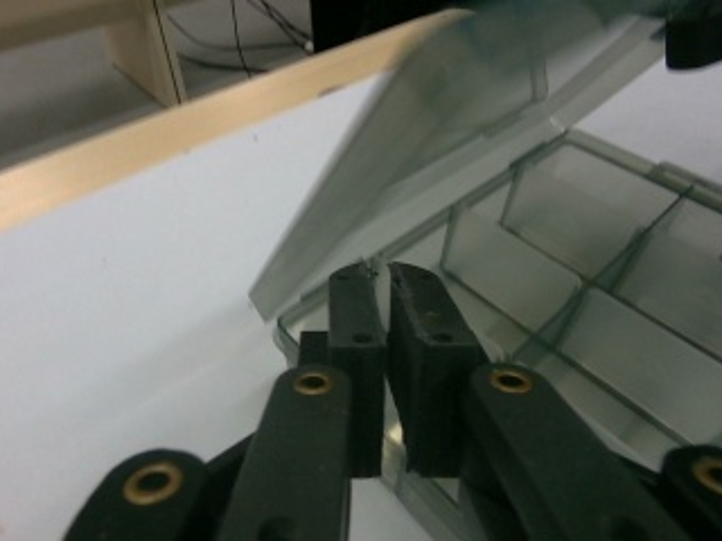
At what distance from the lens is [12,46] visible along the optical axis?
125.0 centimetres

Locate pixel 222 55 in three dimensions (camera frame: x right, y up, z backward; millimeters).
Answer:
(-545, 846, -1894)

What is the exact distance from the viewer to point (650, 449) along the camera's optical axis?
0.187 metres

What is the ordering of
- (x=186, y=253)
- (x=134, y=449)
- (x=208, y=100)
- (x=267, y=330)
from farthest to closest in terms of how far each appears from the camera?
(x=208, y=100) > (x=186, y=253) > (x=267, y=330) > (x=134, y=449)

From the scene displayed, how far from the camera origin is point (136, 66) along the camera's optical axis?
1721mm

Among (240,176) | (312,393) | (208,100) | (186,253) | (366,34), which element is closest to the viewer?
(312,393)

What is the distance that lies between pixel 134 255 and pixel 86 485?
11.8 cm

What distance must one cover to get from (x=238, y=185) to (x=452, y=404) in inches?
9.66

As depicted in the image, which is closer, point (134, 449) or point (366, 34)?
point (134, 449)

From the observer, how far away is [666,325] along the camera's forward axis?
0.222 m

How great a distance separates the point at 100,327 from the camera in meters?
0.219

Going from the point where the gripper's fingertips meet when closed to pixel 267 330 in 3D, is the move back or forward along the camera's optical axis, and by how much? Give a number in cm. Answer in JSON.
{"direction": "forward", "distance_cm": 10.7}

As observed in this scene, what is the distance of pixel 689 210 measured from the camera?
0.773 ft

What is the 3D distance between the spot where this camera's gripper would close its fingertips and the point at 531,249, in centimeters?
10.7

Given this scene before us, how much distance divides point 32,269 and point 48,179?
11.9 centimetres

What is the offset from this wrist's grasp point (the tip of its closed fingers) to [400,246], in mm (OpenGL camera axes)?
(11, 17, -91)

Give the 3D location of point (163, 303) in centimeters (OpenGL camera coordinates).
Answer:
(-9.5, -1.6, -23.0)

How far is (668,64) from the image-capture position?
206 millimetres

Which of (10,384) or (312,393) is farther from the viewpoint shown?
(10,384)

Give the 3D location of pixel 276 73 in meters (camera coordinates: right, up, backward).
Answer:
(-0.077, 0.180, -0.443)

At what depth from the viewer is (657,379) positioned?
0.598 feet

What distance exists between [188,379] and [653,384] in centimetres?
18.2

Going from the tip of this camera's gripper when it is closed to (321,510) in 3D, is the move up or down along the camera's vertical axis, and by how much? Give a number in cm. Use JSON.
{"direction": "down", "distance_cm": 1.7}

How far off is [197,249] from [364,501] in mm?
153

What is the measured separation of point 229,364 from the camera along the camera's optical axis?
208 mm

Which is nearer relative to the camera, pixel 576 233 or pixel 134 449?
pixel 134 449

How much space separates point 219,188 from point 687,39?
9.31 inches
